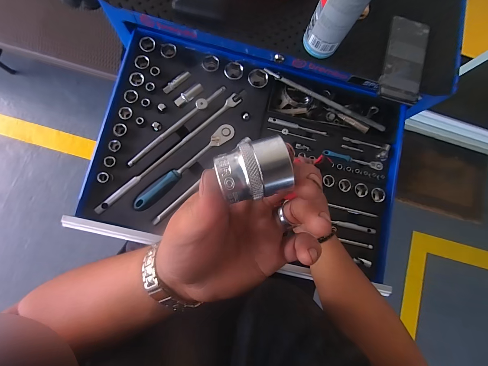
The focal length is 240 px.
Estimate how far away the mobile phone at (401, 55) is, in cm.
45.2
